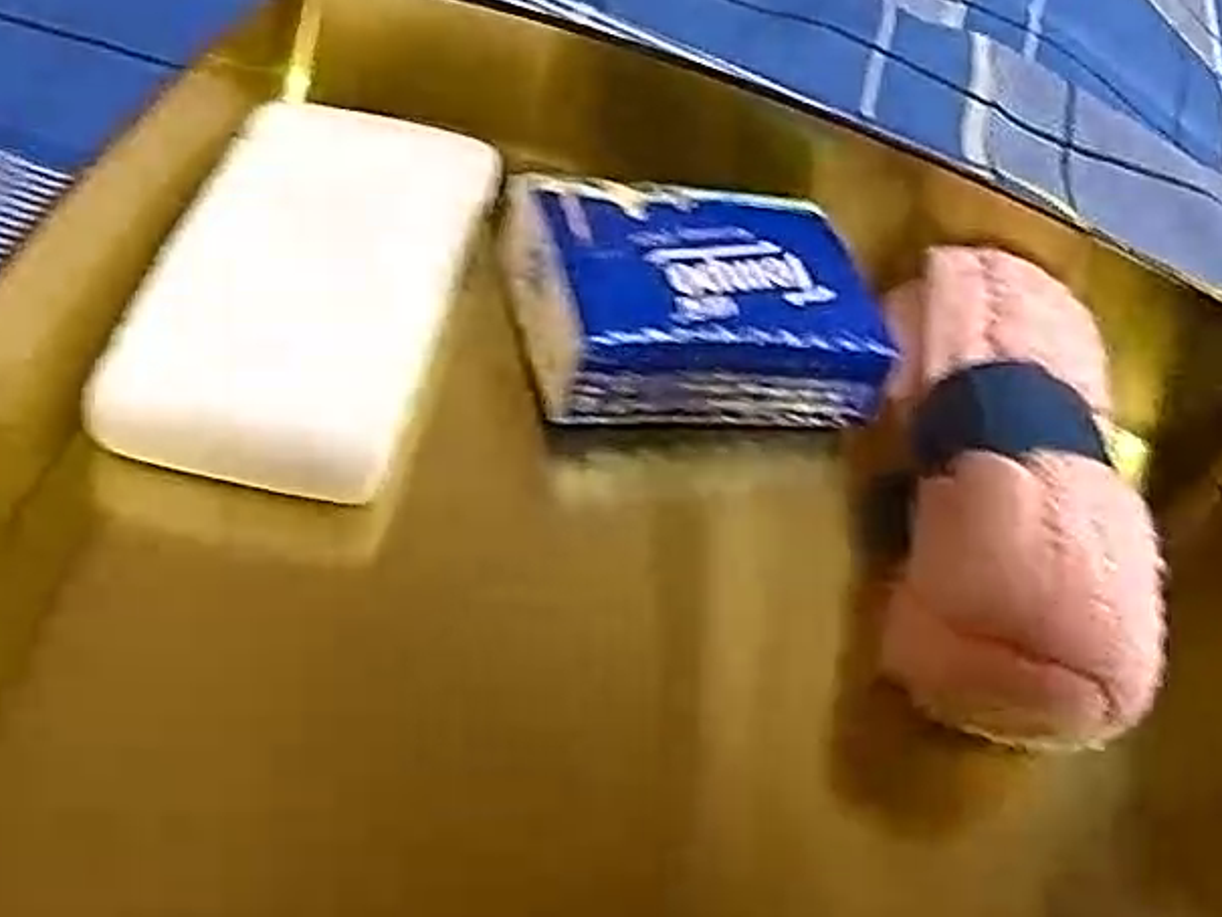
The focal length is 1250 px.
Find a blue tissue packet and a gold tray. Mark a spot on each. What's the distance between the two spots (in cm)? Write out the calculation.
Blue tissue packet: pixel (695, 306), depth ≈ 23.3 cm
Gold tray: pixel (21, 679), depth ≈ 17.7 cm
Gap in the image plane ≈ 12.9 cm
Depth gap = 23.3 - 17.7 = 5.6 cm
Straight-line distance = √(gap in the image plane² + depth gap²) = √(12.9² + 5.6²) = 14.1 cm
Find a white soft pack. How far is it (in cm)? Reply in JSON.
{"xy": [293, 306], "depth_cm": 21.9}
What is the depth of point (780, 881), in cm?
21.1
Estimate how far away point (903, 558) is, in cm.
26.4
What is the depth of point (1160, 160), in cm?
43.5
